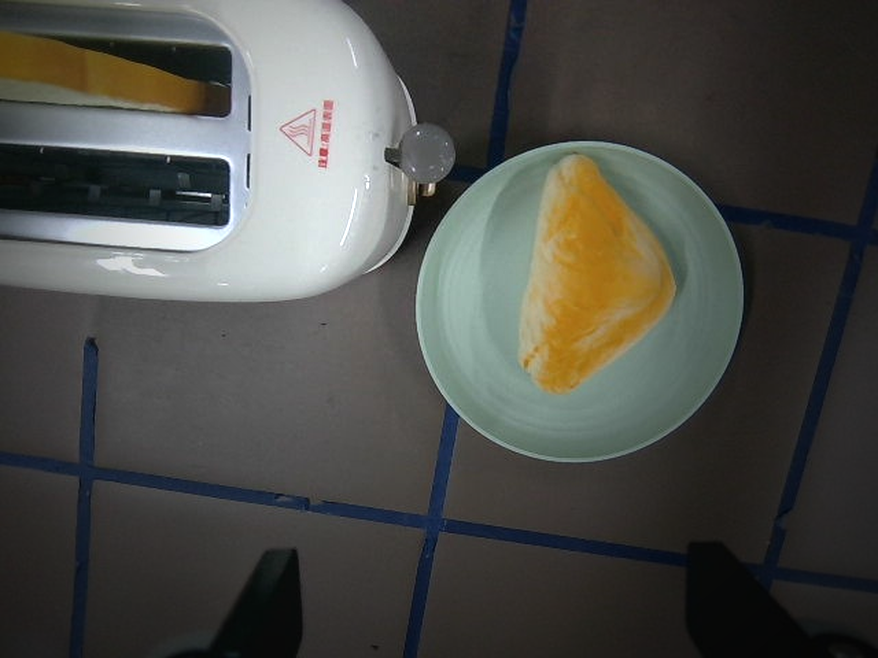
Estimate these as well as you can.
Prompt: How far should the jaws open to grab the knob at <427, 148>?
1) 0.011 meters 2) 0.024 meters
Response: 2

